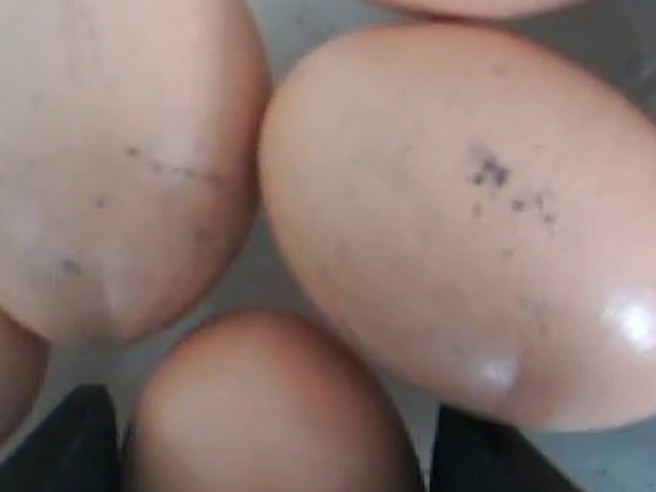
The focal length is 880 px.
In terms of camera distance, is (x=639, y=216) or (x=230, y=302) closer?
(x=639, y=216)

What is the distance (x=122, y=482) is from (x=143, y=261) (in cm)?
3.2

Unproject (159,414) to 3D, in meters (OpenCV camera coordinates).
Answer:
(-0.020, 0.020, 0.102)

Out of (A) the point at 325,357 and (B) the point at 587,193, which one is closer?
(B) the point at 587,193

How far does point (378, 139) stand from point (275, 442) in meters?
0.035

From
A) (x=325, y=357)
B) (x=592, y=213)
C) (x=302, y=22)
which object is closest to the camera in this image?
(x=592, y=213)

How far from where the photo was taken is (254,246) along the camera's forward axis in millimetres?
143

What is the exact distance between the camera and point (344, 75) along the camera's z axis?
0.298 feet

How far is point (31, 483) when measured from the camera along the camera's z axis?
0.089 m

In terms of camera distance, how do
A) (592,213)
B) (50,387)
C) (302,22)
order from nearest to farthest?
(592,213) → (302,22) → (50,387)

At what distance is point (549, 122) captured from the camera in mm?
85

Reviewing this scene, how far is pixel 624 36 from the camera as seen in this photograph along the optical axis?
0.124 meters

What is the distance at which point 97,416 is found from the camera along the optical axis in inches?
4.15

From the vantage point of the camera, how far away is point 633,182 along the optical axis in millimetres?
85

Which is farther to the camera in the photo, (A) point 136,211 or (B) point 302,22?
(B) point 302,22

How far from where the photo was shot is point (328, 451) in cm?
9.8

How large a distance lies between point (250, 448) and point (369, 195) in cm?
3.1

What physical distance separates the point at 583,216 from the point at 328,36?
0.210ft

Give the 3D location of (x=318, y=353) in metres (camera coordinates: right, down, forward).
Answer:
(-0.001, 0.013, 0.105)

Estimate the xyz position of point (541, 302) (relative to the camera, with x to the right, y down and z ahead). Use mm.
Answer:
(20, 5, 83)

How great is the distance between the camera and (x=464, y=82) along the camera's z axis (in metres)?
0.087
